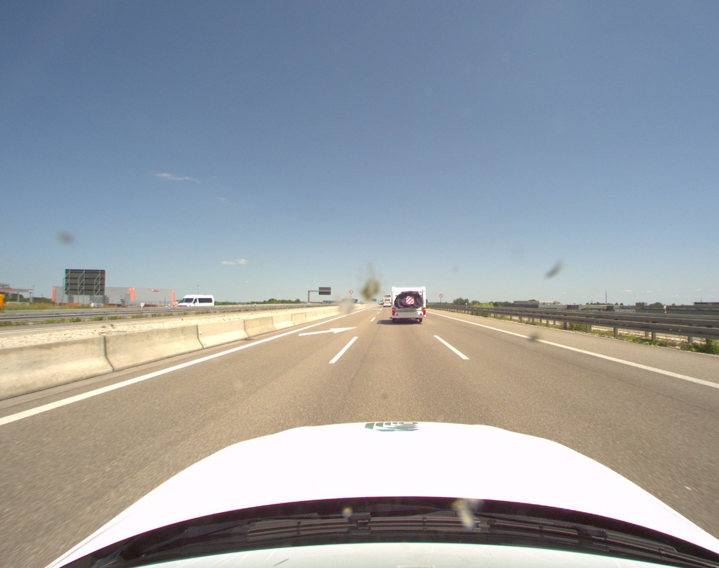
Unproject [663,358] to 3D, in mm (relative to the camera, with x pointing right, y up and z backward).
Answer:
(7870, -1882, -7710)

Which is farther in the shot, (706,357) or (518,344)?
(518,344)

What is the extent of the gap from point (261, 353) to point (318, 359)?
2.32 m

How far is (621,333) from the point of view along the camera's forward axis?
1399 cm

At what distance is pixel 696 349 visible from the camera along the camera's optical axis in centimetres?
883

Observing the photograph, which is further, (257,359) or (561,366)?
(257,359)

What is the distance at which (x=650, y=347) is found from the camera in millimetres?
9549

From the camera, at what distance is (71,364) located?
23.0 ft

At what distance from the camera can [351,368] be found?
758 cm

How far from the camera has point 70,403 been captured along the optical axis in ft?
17.6

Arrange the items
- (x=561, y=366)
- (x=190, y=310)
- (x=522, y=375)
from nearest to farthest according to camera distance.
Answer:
(x=522, y=375) → (x=561, y=366) → (x=190, y=310)

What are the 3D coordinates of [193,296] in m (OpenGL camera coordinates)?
(-25.38, -2.09, -52.81)

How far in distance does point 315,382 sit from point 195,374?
2923 mm

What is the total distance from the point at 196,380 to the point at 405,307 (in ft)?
48.1

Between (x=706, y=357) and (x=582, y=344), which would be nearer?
(x=706, y=357)

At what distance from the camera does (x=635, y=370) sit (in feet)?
21.2

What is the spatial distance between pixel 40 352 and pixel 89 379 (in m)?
0.96

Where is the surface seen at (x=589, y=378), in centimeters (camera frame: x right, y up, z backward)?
(445, -180, -587)

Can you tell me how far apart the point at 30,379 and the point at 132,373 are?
5.18 feet

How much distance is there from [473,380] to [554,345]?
631 cm

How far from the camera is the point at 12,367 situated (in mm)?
6044

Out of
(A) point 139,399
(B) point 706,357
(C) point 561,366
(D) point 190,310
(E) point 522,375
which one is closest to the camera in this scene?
(A) point 139,399

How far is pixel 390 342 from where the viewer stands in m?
11.9
